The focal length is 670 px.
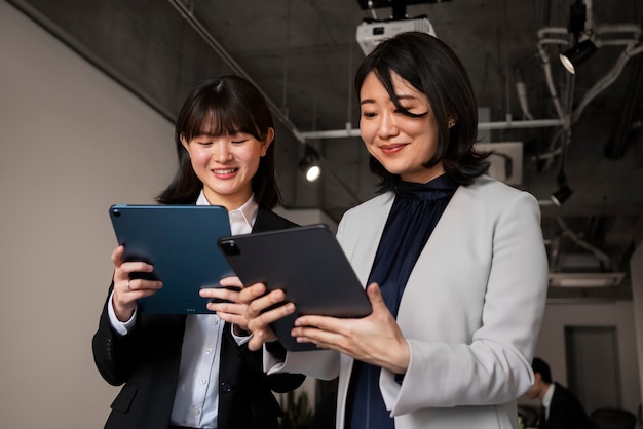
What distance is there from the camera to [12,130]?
12.6 ft

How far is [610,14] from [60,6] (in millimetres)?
4438

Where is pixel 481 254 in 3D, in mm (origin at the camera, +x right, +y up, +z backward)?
(290, -72, -1222)

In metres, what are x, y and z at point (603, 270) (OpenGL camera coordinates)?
(4.85, -0.96, -11.58)

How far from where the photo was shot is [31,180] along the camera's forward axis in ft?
13.1

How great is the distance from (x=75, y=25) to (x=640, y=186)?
642 cm

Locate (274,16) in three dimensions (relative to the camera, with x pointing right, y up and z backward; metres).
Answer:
(-0.42, 1.79, -6.09)

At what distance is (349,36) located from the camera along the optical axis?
6410 mm

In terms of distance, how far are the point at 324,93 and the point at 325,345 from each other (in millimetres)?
6727

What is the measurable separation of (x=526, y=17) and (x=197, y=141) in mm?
5048

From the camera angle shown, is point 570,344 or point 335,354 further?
point 570,344

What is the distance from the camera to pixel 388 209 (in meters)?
1.48

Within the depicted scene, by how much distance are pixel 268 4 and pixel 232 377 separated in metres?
4.84

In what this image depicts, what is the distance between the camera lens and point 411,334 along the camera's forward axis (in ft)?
3.94

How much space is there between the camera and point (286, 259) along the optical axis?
3.51 ft

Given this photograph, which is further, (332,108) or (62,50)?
(332,108)

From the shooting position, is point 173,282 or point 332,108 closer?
point 173,282

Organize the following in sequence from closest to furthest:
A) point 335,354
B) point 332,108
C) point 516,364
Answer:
point 516,364 → point 335,354 → point 332,108

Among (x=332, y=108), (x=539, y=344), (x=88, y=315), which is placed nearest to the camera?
(x=88, y=315)

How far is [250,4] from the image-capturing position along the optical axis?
5848 millimetres

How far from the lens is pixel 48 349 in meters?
4.13

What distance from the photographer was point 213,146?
5.44 feet

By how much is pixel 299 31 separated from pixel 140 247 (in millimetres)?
5215
